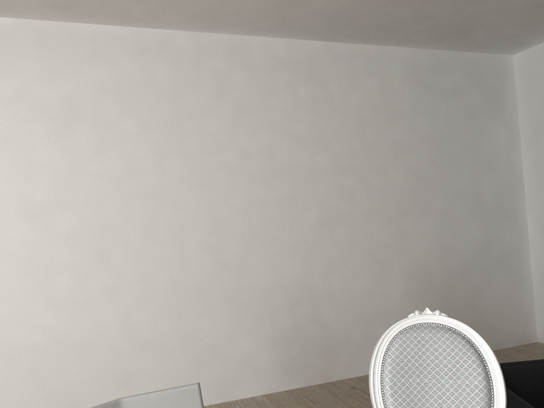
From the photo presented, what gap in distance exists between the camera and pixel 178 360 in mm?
2892

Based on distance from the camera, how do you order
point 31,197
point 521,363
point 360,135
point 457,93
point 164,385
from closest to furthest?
1. point 521,363
2. point 31,197
3. point 164,385
4. point 360,135
5. point 457,93

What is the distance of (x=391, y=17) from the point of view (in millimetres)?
3027

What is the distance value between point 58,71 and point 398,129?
2.33 meters

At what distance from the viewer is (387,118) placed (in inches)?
137

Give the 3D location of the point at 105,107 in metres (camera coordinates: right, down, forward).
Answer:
(-1.00, -0.58, 2.84)

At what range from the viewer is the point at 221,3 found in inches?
106

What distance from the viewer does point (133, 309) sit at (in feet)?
9.26

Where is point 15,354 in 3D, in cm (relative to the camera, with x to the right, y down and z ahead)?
(-142, 83, 260)

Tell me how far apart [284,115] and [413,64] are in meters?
1.16

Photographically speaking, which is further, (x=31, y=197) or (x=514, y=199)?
(x=514, y=199)

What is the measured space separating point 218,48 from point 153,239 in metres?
1.31

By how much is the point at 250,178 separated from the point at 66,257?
1.22m

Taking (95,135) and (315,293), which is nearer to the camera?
(95,135)

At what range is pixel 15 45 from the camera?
106 inches

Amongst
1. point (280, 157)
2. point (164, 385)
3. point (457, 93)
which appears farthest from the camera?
point (457, 93)

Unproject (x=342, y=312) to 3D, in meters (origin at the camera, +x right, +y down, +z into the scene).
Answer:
(0.49, 0.76, 3.28)

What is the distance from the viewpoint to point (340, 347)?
326 centimetres

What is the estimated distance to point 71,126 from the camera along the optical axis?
9.08ft

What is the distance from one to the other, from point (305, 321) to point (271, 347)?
0.28 metres

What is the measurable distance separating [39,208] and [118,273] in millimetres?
578

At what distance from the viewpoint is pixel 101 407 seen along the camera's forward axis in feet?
3.34

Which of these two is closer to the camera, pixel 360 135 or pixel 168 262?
pixel 168 262
